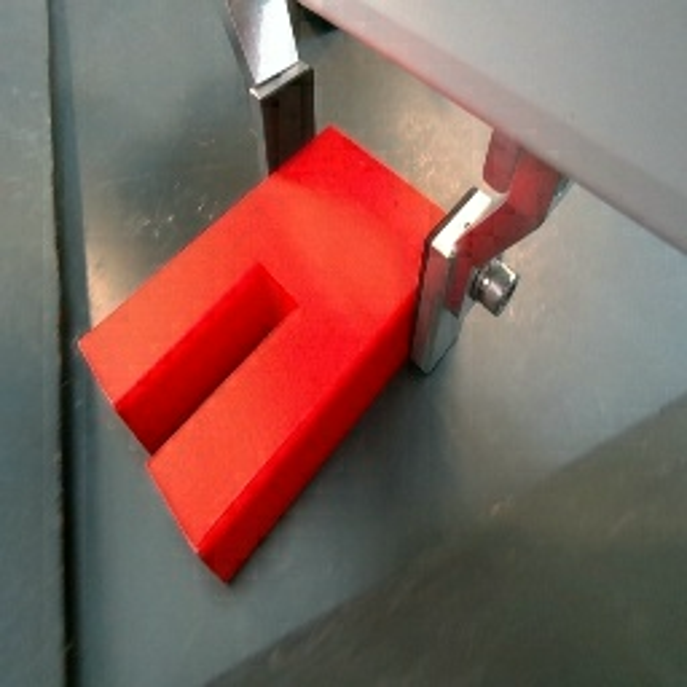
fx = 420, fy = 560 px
The red block is roughly 72 mm across.
